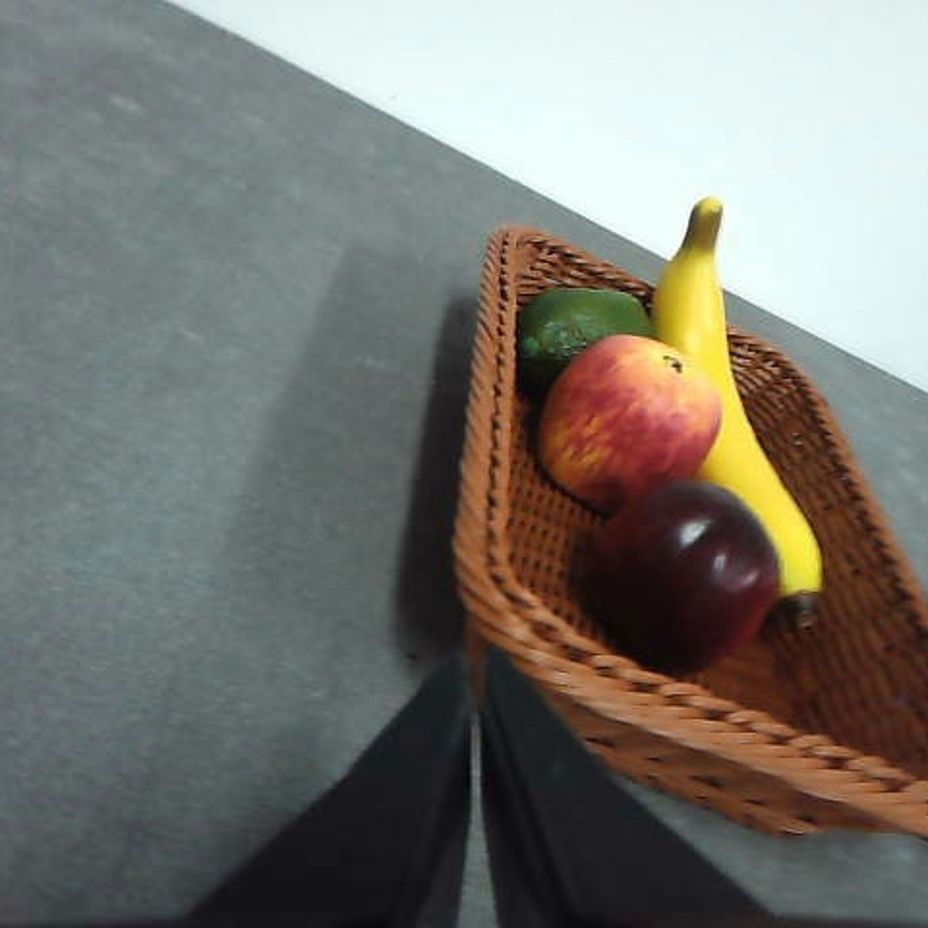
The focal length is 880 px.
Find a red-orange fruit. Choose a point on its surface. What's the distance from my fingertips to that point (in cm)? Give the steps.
Where the fingertips would meet: pixel (483, 675), depth ≈ 12.3 cm
Red-orange fruit: pixel (625, 418), depth ≈ 33.6 cm
Forward = object depth - fingertip depth = 33.6 - 12.3 = 21.3 cm
Right of the fingertips ≈ 5.6 cm
Down from the fingertips ≈ -4.7 cm
Straight-line distance = √(forward² + right² + down²) = √(21.3² + 5.6² + (-4.7)²) = 22.5 cm
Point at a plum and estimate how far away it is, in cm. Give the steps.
Pixel: (689, 571)
Opposite edges: (614, 636), (752, 516)
Size in pixels = √((752 - 614)² + (636 - 516)²) = 183 px
Actual size ≈ 6.3 cm
Distance = focal length · actual size / size in pixels = 880 · 6.3 / 183 = 30.3 cm
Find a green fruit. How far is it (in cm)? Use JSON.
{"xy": [575, 327], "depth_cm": 39.1}
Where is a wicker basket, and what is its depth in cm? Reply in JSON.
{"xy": [513, 582], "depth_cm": 22.9}
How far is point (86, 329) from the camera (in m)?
0.323
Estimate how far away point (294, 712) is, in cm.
24.6
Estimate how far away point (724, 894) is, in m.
0.070
